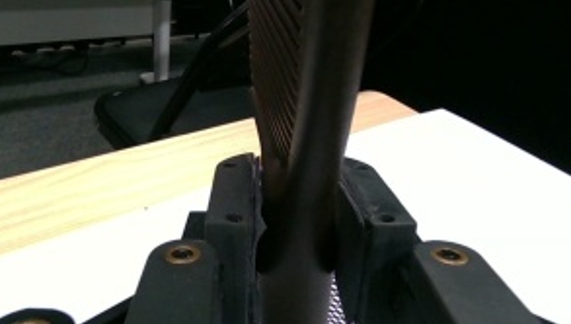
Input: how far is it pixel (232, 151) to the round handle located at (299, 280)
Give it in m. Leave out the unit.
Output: 0.314
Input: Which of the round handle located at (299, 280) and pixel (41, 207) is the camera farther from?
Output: pixel (41, 207)
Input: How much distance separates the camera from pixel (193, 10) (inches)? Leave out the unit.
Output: 84.5
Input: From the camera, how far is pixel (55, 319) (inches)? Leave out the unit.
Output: 2.3
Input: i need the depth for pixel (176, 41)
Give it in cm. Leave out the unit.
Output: 216.6
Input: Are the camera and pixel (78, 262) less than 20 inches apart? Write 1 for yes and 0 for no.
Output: 1
